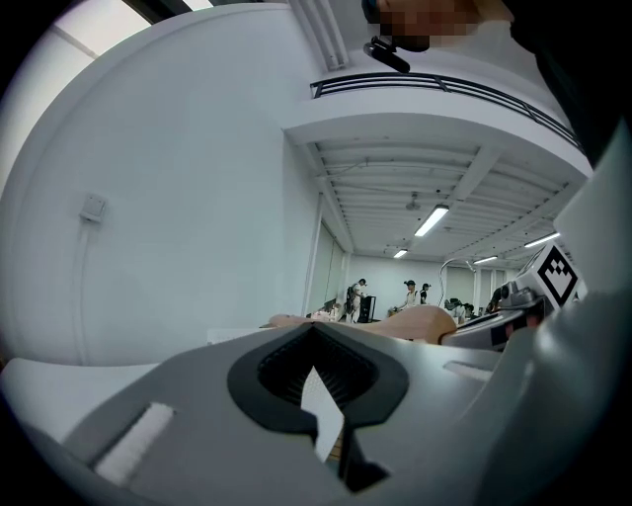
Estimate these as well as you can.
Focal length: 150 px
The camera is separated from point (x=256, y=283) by 102.1 cm.
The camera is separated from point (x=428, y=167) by 139.7 cm.
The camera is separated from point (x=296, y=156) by 140.9 cm.
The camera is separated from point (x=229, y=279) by 79.4 cm.
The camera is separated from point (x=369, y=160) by 162.4 cm.
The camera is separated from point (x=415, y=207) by 177.7 cm.
